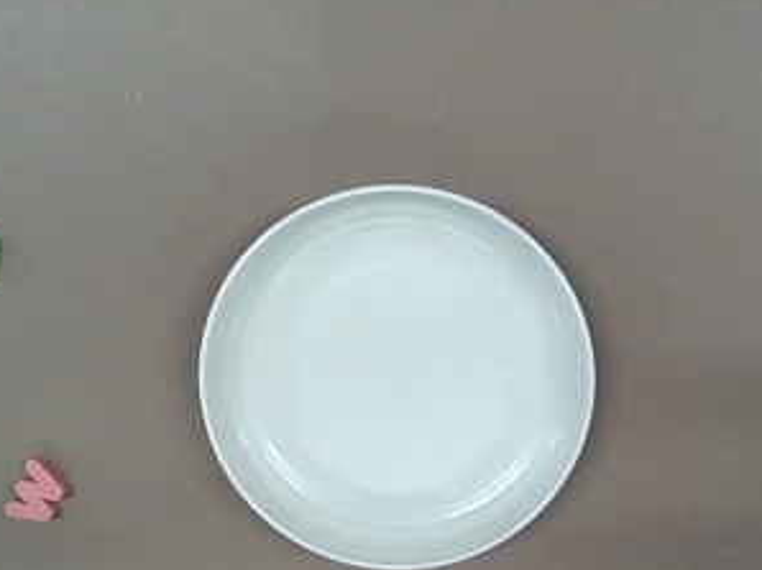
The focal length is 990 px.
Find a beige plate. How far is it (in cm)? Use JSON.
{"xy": [395, 374], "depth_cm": 51.6}
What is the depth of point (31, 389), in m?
0.52
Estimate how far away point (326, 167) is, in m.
0.49
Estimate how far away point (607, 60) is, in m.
0.48
